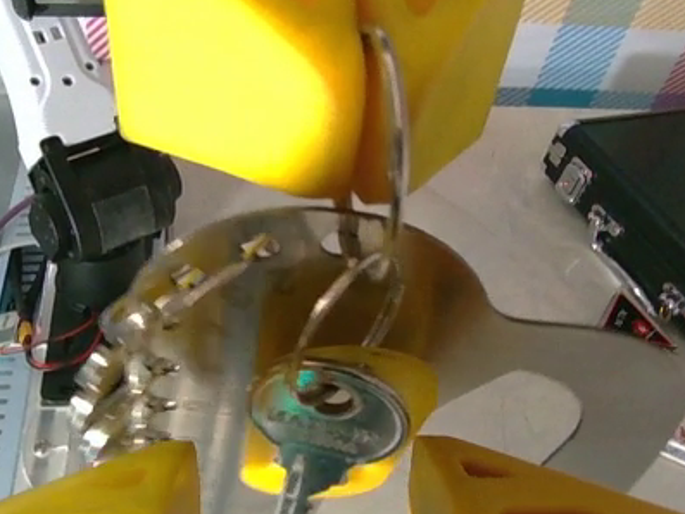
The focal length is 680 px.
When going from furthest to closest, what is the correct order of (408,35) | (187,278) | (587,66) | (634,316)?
(587,66) → (634,316) → (187,278) → (408,35)

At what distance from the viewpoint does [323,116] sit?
61 millimetres

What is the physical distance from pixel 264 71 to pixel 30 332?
0.459m

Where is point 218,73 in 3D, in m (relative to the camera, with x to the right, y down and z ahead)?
(-0.012, -0.018, 0.066)

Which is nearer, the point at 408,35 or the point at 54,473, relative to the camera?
the point at 408,35

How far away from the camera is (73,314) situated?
47.1 cm

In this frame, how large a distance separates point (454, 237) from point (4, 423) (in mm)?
390

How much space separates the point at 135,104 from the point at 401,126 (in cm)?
3.5

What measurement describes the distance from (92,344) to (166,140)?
1.384ft

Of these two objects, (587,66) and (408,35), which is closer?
(408,35)

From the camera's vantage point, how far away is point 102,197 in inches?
15.60

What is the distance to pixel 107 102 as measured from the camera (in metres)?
0.403

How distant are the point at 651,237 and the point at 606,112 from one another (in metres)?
0.345

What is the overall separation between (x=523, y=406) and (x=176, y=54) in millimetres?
479

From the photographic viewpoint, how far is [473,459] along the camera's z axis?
0.279 feet

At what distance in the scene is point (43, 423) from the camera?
429 millimetres

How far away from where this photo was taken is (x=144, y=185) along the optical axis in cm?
41.2

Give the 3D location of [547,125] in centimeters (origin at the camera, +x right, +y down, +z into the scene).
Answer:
(22.7, -14.7, 76.4)

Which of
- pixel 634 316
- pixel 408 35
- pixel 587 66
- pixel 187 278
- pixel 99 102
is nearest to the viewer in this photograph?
pixel 408 35

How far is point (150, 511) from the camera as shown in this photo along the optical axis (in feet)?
0.235

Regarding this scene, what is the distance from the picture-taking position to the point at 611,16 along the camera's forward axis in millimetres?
784

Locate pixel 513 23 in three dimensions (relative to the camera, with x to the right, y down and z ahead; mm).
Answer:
(19, -26, 75)
